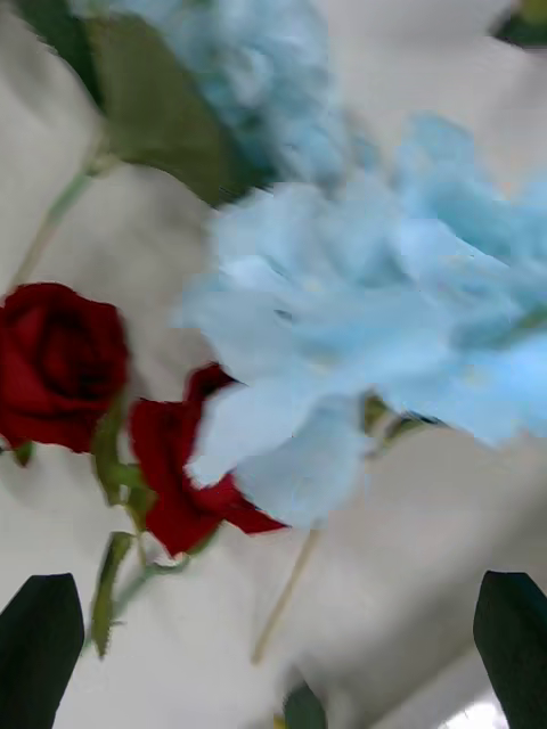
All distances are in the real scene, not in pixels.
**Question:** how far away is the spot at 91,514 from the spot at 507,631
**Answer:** 250 mm.

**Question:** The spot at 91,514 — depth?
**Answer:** 276 mm.

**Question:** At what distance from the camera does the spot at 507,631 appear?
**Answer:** 85 mm.

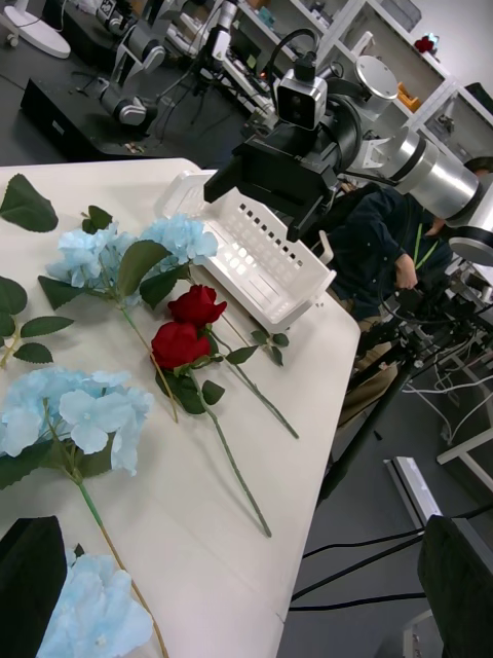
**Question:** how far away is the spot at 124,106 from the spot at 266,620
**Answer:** 2566 mm.

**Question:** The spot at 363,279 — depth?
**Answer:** 1611 mm.

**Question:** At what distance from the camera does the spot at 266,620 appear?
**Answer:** 443 mm.

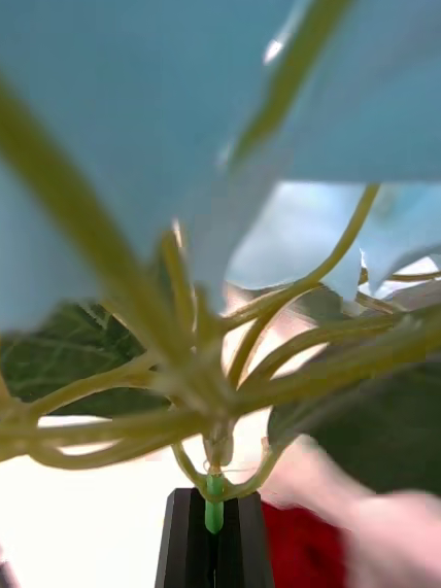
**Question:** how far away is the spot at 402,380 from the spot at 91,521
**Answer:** 314 mm.

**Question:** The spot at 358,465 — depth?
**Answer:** 241 mm.

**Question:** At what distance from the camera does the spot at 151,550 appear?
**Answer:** 318 mm.

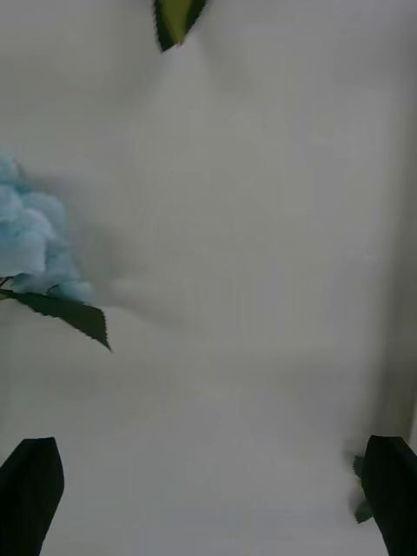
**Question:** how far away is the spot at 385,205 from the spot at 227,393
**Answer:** 178 mm.

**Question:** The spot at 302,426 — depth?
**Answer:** 279 mm.

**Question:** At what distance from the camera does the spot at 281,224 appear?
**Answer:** 223 mm.

